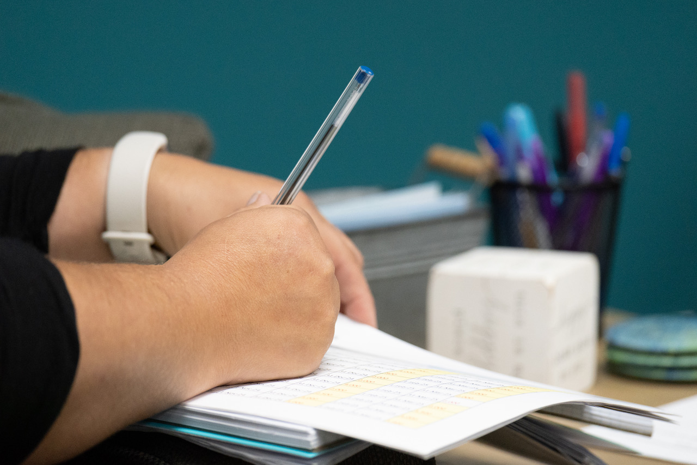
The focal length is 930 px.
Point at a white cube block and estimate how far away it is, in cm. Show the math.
Location: (517, 313)
Opposite edges: (428, 295), (597, 330)
Span in pixels = √((597 - 428)² + (330 - 295)²) = 173 px
Physical span ≈ 12.3 cm
Depth = focal length · physical span / span in pixels = 930 · 12.3 / 173 = 66.1 cm
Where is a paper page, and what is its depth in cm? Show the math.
Location: (390, 403)
Opposite edges: (186, 403), (590, 397)
Span in pixels = √((590 - 186)² + (403 - 397)²) = 404 px
Physical span ≈ 18.9 cm
Depth = focal length · physical span / span in pixels = 930 · 18.9 / 404 = 43.5 cm
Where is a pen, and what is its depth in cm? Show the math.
Location: (323, 136)
Opposite edges: (279, 204), (368, 67)
Span in pixels = √((368 - 279)² + (204 - 67)²) = 163 px
Physical span ≈ 8.6 cm
Depth = focal length · physical span / span in pixels = 930 · 8.6 / 163 = 49.1 cm
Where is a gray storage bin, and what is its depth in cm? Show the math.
Location: (412, 265)
Opposite edges: (378, 325), (480, 208)
Span in pixels = √((480 - 378)² + (325 - 208)²) = 155 px
Physical span ≈ 12.9 cm
Depth = focal length · physical span / span in pixels = 930 · 12.9 / 155 = 77.4 cm
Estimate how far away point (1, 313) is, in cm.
39.1
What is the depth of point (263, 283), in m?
0.47
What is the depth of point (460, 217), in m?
0.80
